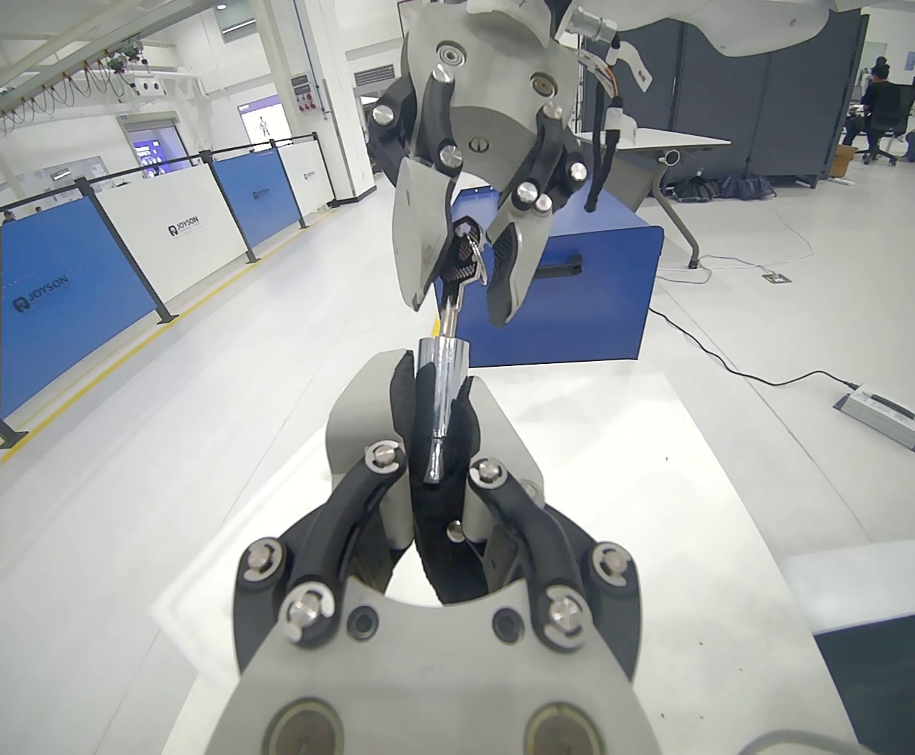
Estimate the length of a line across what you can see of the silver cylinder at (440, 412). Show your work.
Real size ≈ 4.9 cm
Opposite edges: (438, 482), (444, 336)
Size in the image = √((444 − 438)² + (482 − 336)²) = 146 px
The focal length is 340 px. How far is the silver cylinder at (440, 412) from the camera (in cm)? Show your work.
Distance from the camera = focal length × real size / size in the image = 340 × 4.9 / 146 = 11.4 cm
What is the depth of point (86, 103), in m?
3.88
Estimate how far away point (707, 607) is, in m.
0.31
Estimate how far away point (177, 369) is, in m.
2.18
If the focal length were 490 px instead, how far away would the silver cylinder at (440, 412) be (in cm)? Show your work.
Distance from the camera = focal length × real size / size in the image = 490 × 4.9 / 146 = 16.4 cm
